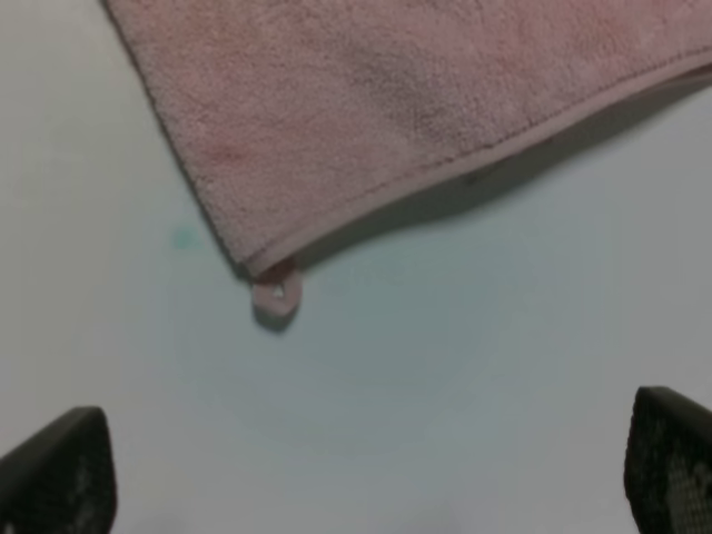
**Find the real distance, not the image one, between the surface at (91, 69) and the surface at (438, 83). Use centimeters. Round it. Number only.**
12

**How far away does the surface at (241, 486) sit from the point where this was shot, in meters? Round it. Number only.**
0.25

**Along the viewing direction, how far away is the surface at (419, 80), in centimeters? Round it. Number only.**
23

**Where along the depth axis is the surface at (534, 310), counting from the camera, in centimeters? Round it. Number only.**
28

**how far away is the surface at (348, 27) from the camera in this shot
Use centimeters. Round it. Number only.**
23

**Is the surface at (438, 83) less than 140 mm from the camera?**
No

